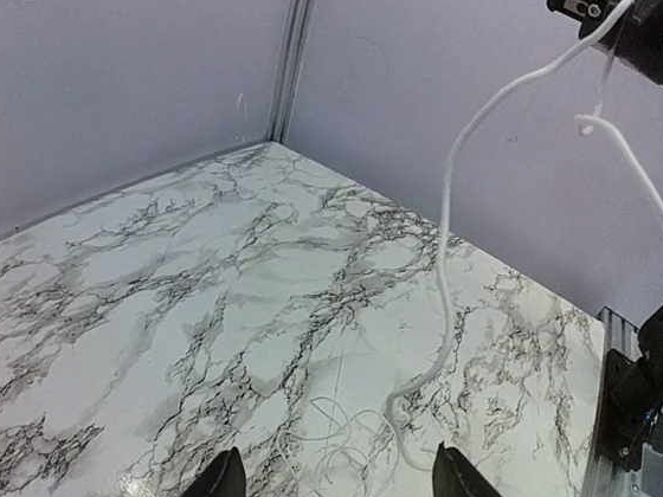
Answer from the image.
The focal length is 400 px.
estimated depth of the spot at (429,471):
0.30 m
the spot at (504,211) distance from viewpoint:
0.63 m
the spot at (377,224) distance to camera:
0.61 m
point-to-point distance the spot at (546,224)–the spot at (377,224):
0.28 m
